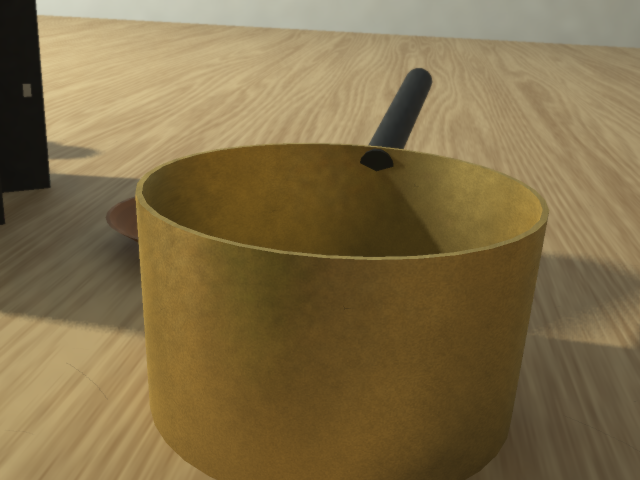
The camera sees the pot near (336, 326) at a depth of 29.2 cm.
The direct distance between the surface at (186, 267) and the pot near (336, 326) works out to 6.7 cm.
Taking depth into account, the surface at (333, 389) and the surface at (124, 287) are 27.1 cm apart.
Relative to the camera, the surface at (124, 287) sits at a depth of 53.1 cm.
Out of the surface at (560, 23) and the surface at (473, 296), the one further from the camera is the surface at (560, 23).
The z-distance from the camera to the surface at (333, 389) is 30.3 cm.
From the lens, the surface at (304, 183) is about 47.3 cm away.
